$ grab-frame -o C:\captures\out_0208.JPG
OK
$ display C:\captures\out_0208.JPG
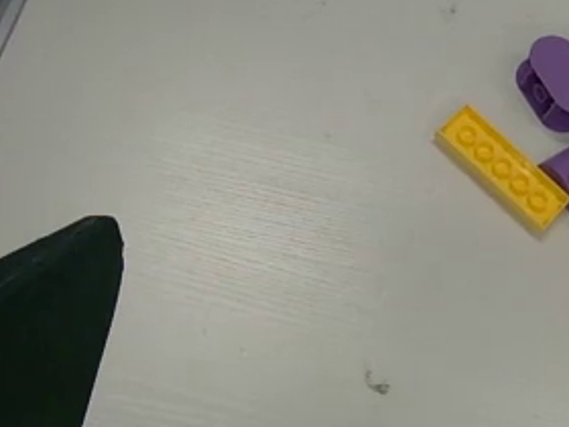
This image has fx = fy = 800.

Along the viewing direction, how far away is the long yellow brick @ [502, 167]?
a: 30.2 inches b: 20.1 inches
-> b
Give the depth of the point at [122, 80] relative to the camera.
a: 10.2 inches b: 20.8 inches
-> b
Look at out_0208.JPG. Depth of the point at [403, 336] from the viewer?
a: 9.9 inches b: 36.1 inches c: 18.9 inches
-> c
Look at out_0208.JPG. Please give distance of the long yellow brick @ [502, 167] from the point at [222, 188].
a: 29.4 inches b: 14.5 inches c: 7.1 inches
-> c
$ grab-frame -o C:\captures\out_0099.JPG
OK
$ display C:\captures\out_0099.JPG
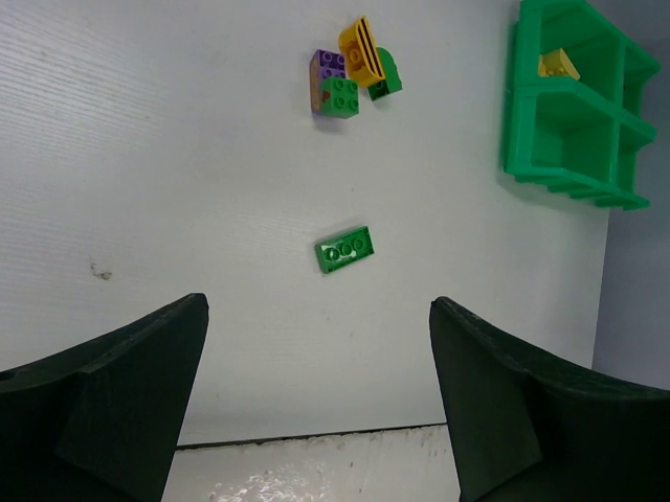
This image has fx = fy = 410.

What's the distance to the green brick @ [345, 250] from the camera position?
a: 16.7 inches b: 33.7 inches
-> a
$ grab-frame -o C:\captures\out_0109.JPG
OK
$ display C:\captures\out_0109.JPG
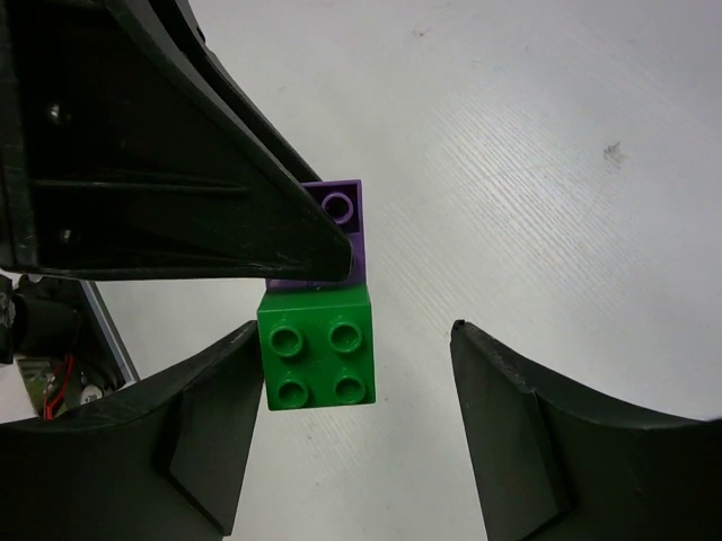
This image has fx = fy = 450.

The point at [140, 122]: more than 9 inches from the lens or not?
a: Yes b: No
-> b
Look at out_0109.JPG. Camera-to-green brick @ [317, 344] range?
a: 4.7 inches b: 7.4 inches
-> a
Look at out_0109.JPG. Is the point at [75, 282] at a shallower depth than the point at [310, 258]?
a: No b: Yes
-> a
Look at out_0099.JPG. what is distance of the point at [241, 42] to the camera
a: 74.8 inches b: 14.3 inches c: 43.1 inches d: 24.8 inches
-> b
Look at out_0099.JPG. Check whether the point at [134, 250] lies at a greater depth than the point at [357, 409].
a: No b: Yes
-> a
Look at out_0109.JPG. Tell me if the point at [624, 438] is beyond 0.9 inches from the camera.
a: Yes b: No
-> a
